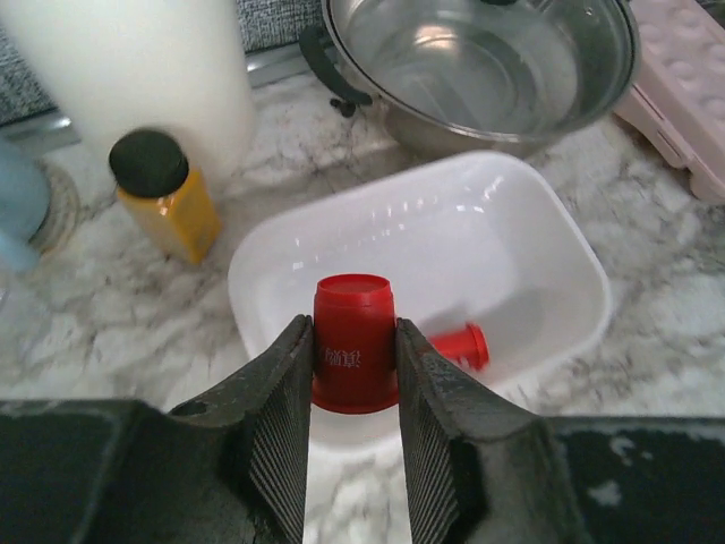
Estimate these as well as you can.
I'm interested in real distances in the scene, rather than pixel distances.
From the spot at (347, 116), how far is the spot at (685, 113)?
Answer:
11.8in
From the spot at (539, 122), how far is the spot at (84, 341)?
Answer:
17.2in
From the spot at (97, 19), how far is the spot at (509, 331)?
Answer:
13.0in
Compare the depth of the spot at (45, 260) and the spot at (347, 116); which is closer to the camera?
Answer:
the spot at (45, 260)
